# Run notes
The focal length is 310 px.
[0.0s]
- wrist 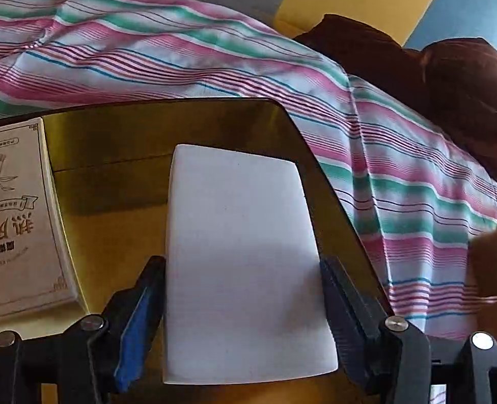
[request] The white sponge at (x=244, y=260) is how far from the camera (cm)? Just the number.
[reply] 11.3
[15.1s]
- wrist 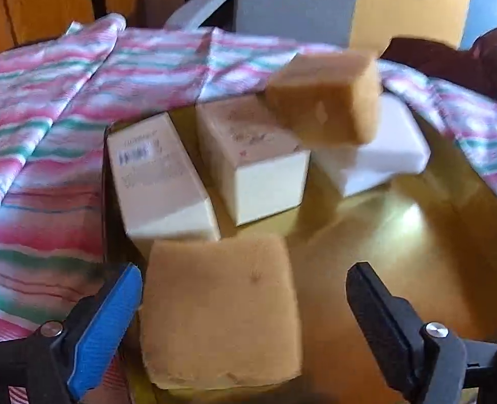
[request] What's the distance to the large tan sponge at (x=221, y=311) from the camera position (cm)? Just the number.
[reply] 13.6
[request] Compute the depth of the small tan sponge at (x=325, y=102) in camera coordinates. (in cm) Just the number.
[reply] 18.6
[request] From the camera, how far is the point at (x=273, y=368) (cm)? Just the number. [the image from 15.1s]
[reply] 12.0
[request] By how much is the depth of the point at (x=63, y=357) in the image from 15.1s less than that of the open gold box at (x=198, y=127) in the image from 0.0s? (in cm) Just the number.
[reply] 11.9
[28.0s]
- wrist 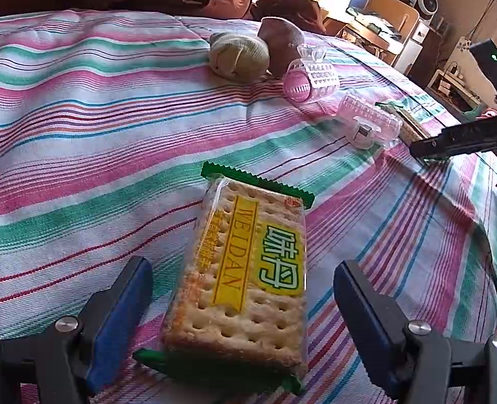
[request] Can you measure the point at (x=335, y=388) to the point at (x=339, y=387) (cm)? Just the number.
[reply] 0.2
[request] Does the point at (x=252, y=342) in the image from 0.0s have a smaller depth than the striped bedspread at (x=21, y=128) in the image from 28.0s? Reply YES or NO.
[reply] YES
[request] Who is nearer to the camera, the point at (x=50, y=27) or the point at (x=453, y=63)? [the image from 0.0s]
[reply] point at (x=50, y=27)
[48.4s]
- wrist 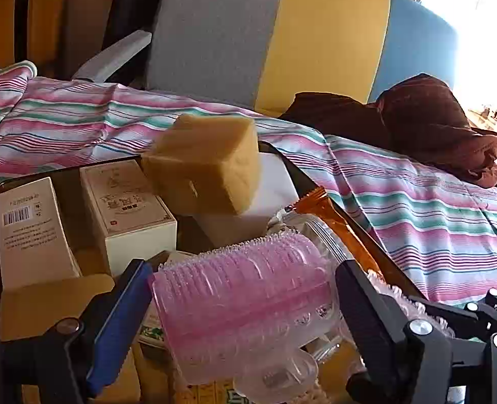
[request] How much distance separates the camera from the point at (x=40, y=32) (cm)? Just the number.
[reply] 84.9
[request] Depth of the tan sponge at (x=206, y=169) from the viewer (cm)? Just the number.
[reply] 19.6
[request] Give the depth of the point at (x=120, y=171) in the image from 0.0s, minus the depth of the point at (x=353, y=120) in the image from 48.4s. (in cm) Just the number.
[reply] -41.5
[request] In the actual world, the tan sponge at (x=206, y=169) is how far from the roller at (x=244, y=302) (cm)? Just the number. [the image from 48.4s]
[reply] 11.1
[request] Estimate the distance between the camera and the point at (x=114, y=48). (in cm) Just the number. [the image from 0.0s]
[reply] 22.9
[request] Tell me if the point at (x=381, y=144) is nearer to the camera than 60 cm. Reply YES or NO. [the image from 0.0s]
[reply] YES
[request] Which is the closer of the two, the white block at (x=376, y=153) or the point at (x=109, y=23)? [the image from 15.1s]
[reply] white block at (x=376, y=153)
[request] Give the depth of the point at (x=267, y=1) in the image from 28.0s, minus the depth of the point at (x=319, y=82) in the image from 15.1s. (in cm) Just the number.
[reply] 39.0
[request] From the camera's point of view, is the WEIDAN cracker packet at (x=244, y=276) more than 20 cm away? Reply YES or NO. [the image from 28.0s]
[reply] NO
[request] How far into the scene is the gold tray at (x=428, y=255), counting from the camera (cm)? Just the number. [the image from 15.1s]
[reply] 21.5
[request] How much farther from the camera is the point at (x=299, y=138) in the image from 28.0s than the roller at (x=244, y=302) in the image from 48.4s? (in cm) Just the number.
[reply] 14.5
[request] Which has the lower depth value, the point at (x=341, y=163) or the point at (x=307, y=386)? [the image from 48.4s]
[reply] point at (x=307, y=386)
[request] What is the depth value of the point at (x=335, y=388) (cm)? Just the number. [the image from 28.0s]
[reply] 10.8
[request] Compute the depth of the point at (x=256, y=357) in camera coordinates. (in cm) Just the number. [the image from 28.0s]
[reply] 9.3
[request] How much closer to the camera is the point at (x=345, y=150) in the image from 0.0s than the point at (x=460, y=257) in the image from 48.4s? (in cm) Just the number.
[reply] 7.1
